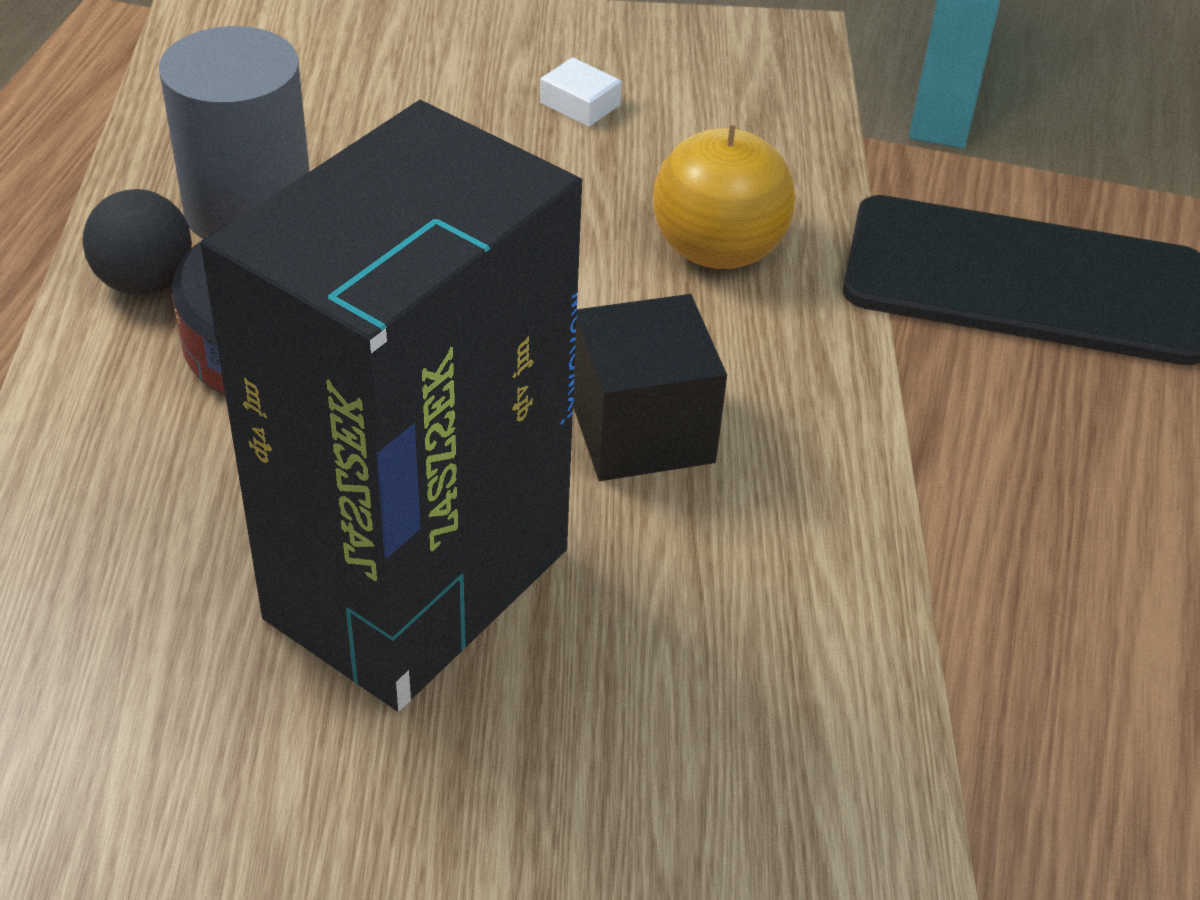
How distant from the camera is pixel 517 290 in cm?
48.6

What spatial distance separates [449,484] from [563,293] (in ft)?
0.221

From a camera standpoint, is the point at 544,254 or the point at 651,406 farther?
the point at 651,406

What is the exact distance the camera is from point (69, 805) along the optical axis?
0.524 meters

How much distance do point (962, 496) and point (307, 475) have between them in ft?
0.857

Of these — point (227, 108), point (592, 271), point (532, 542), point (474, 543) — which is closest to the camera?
point (474, 543)

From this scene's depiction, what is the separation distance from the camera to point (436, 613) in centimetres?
54.1

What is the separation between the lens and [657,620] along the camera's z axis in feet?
1.917

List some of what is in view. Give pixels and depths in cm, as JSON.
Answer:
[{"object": "ball", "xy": [136, 241], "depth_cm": 66.2}]

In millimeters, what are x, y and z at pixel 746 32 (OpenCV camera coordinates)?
(74, -212, 853)

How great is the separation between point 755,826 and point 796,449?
16.9cm

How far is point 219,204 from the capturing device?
701 millimetres

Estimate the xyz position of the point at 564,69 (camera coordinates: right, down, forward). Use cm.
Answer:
(-1.7, -18.0, 79.4)

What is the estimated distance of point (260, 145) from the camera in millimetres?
683

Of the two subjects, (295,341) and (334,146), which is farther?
(334,146)

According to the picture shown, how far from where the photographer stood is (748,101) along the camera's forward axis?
809 millimetres

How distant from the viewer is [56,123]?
77.5 cm

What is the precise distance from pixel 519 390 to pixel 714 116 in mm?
326
